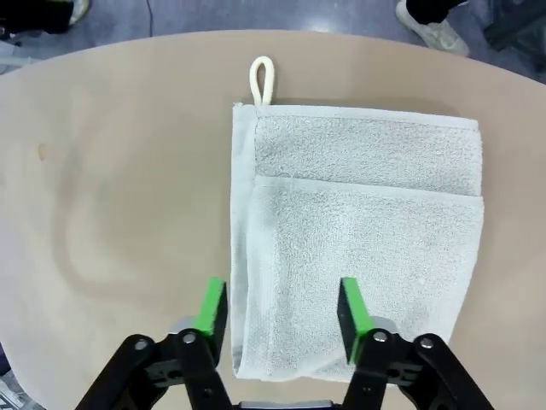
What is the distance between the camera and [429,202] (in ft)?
0.65

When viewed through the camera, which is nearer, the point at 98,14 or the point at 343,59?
the point at 343,59

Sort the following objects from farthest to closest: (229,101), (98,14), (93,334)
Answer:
1. (98,14)
2. (93,334)
3. (229,101)

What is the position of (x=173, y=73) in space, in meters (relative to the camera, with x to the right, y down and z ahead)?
(-0.079, -0.109, 0.219)

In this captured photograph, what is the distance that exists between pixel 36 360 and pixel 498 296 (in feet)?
2.09

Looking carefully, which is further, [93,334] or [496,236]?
[93,334]

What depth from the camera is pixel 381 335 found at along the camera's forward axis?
10.1 centimetres

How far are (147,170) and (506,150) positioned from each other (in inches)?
11.18

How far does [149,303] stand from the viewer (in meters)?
0.27

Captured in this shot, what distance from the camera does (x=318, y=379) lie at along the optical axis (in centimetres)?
25.2

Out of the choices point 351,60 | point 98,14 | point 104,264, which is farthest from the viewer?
point 98,14

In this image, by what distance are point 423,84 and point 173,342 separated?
0.21 meters

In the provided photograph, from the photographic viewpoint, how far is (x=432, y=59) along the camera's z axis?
181mm

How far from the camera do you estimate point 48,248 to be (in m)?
0.29

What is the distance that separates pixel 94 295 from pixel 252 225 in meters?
0.20

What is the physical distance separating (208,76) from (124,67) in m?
0.08

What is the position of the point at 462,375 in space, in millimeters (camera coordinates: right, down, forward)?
(62, 54, 78)

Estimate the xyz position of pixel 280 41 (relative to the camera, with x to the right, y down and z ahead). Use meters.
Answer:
(0.004, -0.122, 0.199)

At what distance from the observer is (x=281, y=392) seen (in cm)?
26.4

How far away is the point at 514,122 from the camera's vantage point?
0.17 metres

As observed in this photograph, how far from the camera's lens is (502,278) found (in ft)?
0.66

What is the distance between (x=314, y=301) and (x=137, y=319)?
0.18 metres
